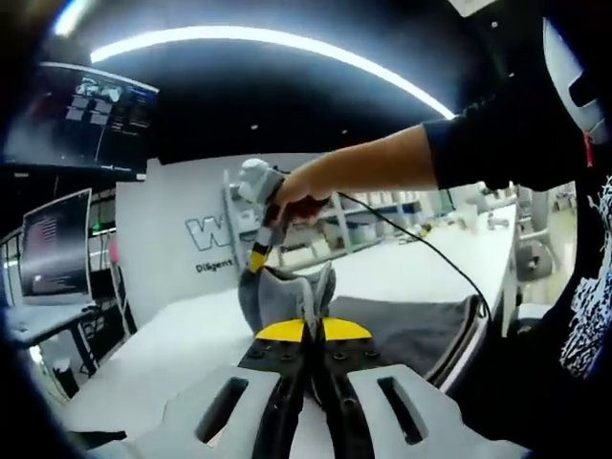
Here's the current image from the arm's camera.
Given the gray towel at (403,330) and the white bench at (183,349), return the one farther from the camera. -> the white bench
Farther one, the spot at (313,174) or the white panel at (172,268)? -> the white panel at (172,268)
Would you say the spot at (136,255) sits under 0.9 m away from the camera? (yes/no) -> no
does the spot at (223,207) sit further than 4 m away from the lens
(yes/no) -> no
Between the spot at (455,99) and the spot at (418,207), which is at greater depth? -> the spot at (418,207)
